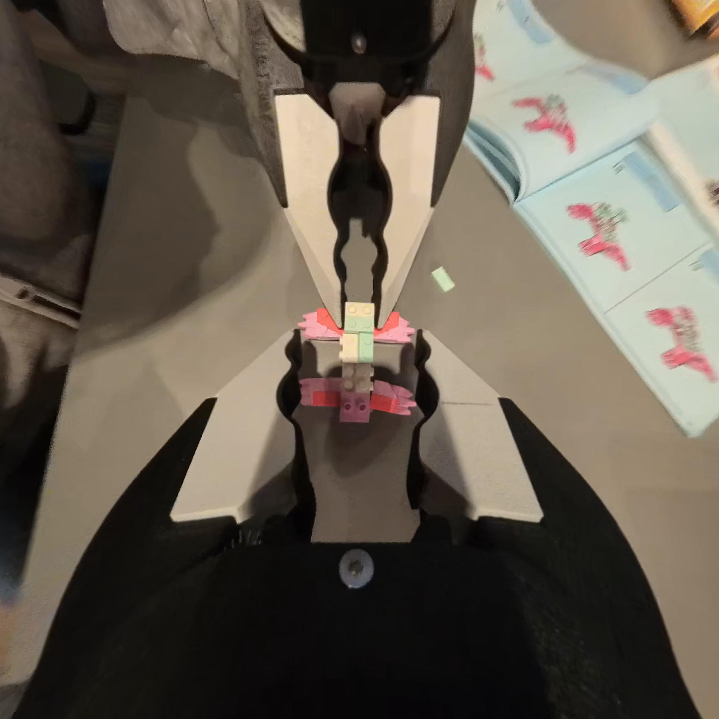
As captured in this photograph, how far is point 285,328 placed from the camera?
189 millimetres

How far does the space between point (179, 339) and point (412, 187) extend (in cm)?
15.4

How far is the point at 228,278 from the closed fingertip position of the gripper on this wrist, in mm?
99

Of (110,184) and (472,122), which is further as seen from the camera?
(472,122)

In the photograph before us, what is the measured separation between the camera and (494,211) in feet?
0.719

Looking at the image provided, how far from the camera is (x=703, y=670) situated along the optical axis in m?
0.171

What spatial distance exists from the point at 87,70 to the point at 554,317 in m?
0.562

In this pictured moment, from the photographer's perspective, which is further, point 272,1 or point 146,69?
point 146,69

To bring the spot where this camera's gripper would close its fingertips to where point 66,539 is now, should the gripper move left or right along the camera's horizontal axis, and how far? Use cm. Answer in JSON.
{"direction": "left", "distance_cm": 15.0}

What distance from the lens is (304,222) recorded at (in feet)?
0.454

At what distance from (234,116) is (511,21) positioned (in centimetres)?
24.8

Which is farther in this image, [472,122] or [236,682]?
[472,122]

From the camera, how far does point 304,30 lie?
110 millimetres

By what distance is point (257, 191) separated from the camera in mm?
206

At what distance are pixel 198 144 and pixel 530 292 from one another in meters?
0.252

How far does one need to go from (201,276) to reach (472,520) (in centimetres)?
19.7

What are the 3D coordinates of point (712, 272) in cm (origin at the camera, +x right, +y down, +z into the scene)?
(26.3, -6.5, 22.5)

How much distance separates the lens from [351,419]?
159 mm

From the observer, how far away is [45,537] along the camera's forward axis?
154 mm

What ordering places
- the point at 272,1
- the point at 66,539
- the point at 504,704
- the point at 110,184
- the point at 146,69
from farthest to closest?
the point at 146,69 → the point at 110,184 → the point at 66,539 → the point at 272,1 → the point at 504,704

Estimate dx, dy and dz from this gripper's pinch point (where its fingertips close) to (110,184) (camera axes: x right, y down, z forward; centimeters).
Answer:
(-16.3, -10.1, 4.4)

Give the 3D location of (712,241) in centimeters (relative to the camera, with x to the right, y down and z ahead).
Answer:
(27.0, -9.0, 23.1)

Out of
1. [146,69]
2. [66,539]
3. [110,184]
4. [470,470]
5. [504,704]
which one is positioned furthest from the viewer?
[146,69]

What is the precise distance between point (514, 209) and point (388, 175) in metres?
0.137

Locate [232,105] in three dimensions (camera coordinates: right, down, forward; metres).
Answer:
(-0.092, -0.185, 0.219)

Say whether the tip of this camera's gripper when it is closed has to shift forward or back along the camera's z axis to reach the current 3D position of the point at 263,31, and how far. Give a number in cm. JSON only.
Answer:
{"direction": "back", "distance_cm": 4.0}

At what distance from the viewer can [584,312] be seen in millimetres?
210
